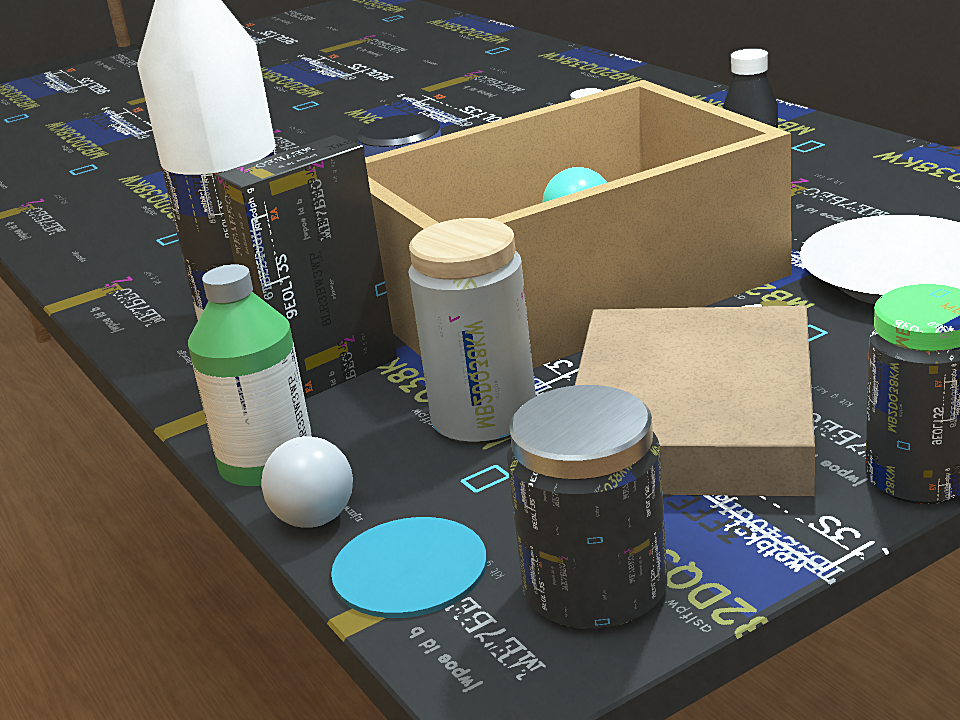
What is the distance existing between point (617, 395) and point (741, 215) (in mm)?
362

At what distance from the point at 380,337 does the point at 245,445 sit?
17.3cm

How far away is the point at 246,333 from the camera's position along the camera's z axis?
85.5cm

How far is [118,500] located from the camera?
7.219 ft

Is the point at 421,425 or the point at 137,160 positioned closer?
the point at 421,425

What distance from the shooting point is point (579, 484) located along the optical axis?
0.683m

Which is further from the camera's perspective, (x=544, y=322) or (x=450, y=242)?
(x=544, y=322)

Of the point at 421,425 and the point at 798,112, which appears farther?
the point at 798,112

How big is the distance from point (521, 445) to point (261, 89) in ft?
1.425

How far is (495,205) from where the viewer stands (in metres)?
1.151

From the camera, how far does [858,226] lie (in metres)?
1.104

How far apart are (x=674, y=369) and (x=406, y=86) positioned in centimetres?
87.9

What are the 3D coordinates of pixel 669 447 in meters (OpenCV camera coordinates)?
(0.115, 0.053, 0.816)

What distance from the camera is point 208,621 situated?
1.893 meters

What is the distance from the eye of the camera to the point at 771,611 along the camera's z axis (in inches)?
28.64

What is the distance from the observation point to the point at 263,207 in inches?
36.26

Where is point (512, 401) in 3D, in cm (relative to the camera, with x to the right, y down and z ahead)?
(2.2, 2.8, 89.7)
